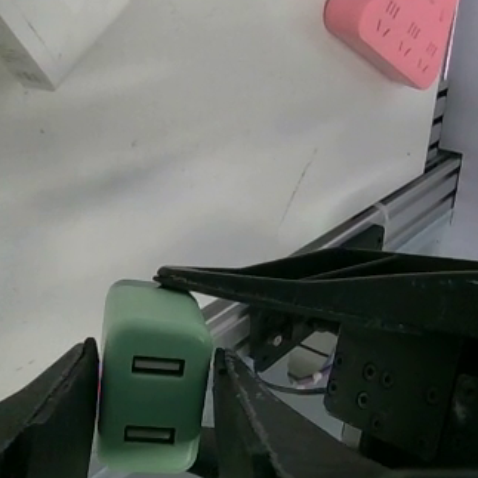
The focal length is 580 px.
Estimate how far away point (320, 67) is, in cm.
42.8
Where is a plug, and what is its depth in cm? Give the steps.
Position in the image: (151, 401)
Endpoints: (148, 473), (161, 287)
Size in pixels = √((161 − 148)² + (473 − 287)²) = 186 px
Actual size ≈ 4.9 cm
Distance = focal length × actual size ÷ size in pixels = 580 × 4.9 ÷ 186 = 15.3 cm
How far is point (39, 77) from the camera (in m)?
0.248
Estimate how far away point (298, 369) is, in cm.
54.1
